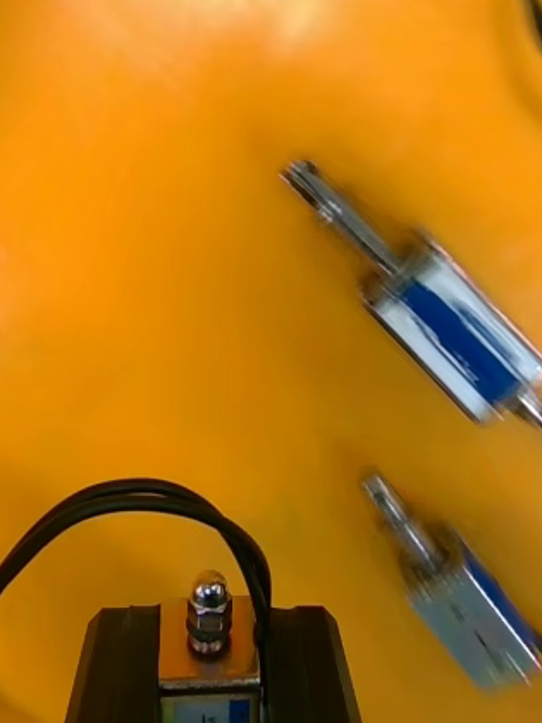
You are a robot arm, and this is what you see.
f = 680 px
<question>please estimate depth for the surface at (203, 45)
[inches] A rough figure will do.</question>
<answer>4 in</answer>
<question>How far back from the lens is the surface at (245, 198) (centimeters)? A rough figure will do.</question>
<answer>12 cm</answer>
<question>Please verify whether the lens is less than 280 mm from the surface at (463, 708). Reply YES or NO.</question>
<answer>YES</answer>
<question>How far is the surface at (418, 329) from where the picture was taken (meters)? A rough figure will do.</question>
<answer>0.11 m</answer>
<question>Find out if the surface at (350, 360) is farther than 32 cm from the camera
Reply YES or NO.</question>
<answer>NO</answer>
